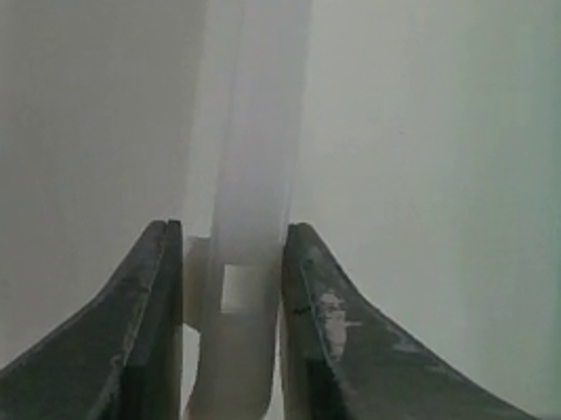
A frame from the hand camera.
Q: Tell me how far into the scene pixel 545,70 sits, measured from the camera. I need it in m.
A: The depth is 0.243 m.
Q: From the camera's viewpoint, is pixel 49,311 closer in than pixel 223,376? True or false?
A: false
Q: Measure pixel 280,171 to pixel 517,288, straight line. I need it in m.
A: Around 0.130 m.
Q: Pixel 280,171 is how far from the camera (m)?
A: 0.135 m, roughly.
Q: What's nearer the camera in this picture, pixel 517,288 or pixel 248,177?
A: It looks like pixel 248,177 is nearer.
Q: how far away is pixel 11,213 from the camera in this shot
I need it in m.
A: Close to 0.206 m.
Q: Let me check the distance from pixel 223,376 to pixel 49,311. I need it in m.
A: About 0.091 m, straight-line.
